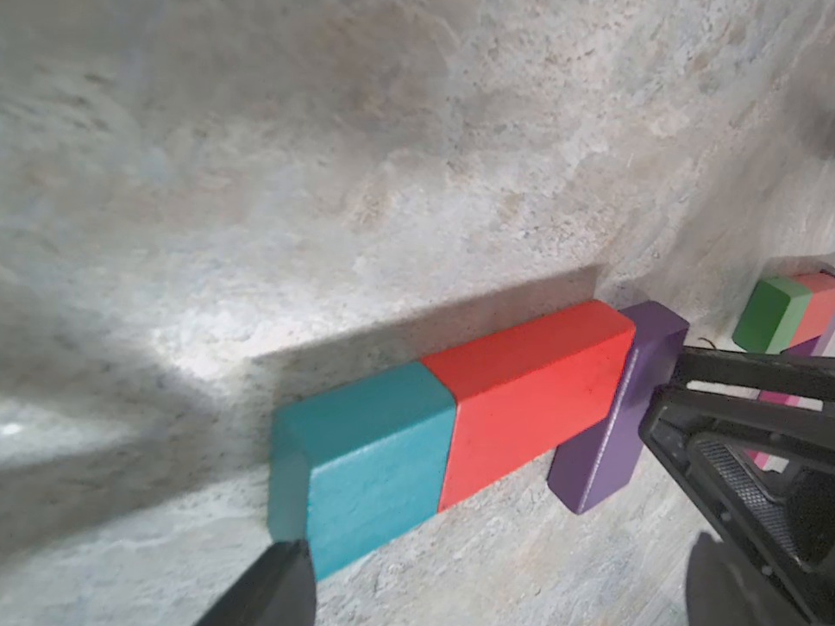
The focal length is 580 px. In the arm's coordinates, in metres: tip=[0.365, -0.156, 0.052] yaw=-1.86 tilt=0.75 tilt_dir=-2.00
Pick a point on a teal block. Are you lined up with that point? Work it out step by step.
Teal block: at (357, 466)
Where the gripper would land if lowered vertically: (421, 469)
Offset right in the picture ≈ -0.012 m
Offset up in the picture ≈ 0.011 m
Picture right, in the arm's axes = (cos(yaw), sin(yaw)) = (cos(-1.86), sin(-1.86)) = (-0.285, -0.958)
Picture up, in the arm's axes = (-sin(yaw), cos(yaw)) = (0.958, -0.285)
Move = offset right × picture right + offset up × picture up = -0.012 × (-0.285, -0.958) + 0.011 × (0.958, -0.285) = (0.014, 0.008) m
New position = tip + move = (0.365, -0.156) + (0.014, 0.008) = (0.379, -0.148) m
Distance to move = √(0.014² + 0.008²) = 0.016 m
Lined up (within 0.02 m)? 0.016 < 0.02, so yes
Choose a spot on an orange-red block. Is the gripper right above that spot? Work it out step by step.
Orange-red block: at (530, 379)
Where the gripper would land if lowered vertically: (421, 469)
Offset right in the picture ≈ 0.029 m
Offset up in the picture ≈ 0.002 m
Picture right, in the arm's axes = (cos(yaw), sin(yaw)) = (cos(-1.86), sin(-1.86)) = (-0.285, -0.958)
Picture up, in the arm's axes = (-sin(yaw), cos(yaw)) = (0.958, -0.285)
Move = offset right × picture right + offset up × picture up = 0.029 × (-0.285, -0.958) + 0.002 × (0.958, -0.285) = (-0.006, -0.028) m
New position = tip + move = (0.365, -0.156) + (-0.006, -0.028) = (0.359, -0.184) m
Distance to move = √((-0.006)² + (-0.028)²) = 0.029 m
Lined up (within 0.02 m)? 0.029 ≥ 0.02, so no
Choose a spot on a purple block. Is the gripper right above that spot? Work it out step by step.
Purple block: at (593, 462)
Where the gripper would land if lowered vertically: (421, 469)
Offset right in the picture ≈ 0.058 m
Offset up in the picture ≈ -0.050 m
Picture right, in the arm's axes = (cos(yaw), sin(yaw)) = (cos(-1.86), sin(-1.86)) = (-0.285, -0.958)
Picture up, in the arm's axes = (-sin(yaw), cos(yaw)) = (0.958, -0.285)
Move = offset right × picture right + offset up × picture up = 0.058 × (-0.285, -0.958) + (-0.050) × (0.958, -0.285) = (-0.064, -0.041) m
New position = tip + move = (0.365, -0.156) + (-0.064, -0.041) = (0.301, -0.197) m
Distance to move = √((-0.064)² + (-0.041)²) = 0.076 m
Lined up (within 0.02 m)? 0.076 ≥ 0.02, so no
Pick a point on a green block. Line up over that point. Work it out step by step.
Green block: at (777, 304)
Where the gripper would land if lowered vertically: (421, 469)
Offset right in the picture ≈ 0.176 m
Offset up in the picture ≈ -0.059 m, after correcting for the viewing angle (in raw pixels, the point is above the landing spot)
Picture right, in the arm's axes = (cos(yaw), sin(yaw)) = (cos(-1.86), sin(-1.86)) = (-0.285, -0.958)
Picture up, in the arm's axes = (-sin(yaw), cos(yaw)) = (0.958, -0.285)
Move = offset right × picture right + offset up × picture up = 0.176 × (-0.285, -0.958) + (-0.059) × (0.958, -0.285) = (-0.107, -0.152) m
New position = tip + move = (0.365, -0.156) + (-0.107, -0.152) = (0.258, -0.308) m
Distance to move = √((-0.107)² + (-0.152)²) = 0.186 m
Lined up before moving (within 0.02 m)? 0.186 ≥ 0.02, so no
